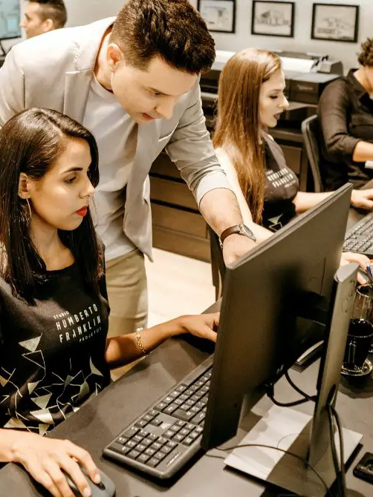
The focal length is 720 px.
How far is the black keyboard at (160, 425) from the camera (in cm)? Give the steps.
Edges: (103, 455), (212, 357)
Actual size ~ 25.8 cm
Size in pixels = sqrt((212 - 103)**2 + (455 - 357)**2) = 147 px
Distance from the camera = focal length * actual size / size in pixels = 720 * 25.8 / 147 = 126.4 cm
